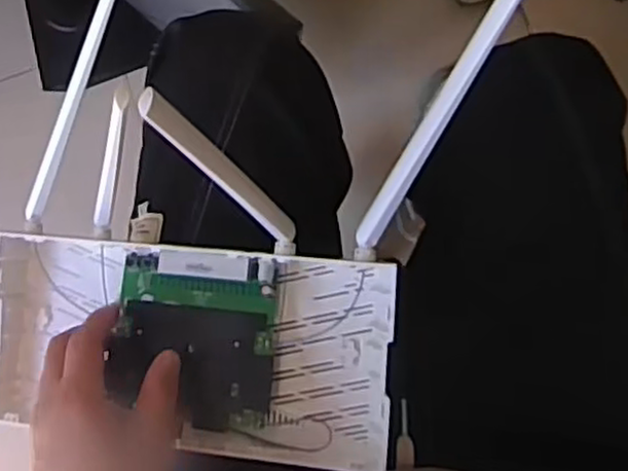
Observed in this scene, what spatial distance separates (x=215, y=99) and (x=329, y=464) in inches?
9.54

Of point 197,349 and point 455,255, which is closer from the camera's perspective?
point 197,349

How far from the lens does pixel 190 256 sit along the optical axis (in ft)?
1.518

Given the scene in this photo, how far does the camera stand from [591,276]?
553 mm

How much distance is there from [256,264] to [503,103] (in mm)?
247

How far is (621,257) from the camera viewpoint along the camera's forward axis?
56.2cm

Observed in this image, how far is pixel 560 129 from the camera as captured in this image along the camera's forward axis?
57.7 centimetres

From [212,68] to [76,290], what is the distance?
179mm

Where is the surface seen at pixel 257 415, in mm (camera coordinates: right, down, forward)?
(-36, 107, 456)

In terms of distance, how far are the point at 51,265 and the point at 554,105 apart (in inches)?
15.42

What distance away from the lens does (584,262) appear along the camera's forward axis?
0.554 m

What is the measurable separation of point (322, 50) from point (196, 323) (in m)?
0.601

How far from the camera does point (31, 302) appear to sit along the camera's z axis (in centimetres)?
49.0

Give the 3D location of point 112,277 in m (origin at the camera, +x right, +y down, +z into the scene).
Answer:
(-0.133, 0.027, 0.476)

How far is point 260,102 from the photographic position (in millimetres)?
510

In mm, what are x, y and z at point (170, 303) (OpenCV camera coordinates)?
(-93, 43, 470)

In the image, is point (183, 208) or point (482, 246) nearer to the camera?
point (183, 208)

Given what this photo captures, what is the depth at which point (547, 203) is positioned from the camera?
56.5 centimetres

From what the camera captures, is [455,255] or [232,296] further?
[455,255]

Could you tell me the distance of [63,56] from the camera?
1.038 metres

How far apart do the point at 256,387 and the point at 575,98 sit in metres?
0.338
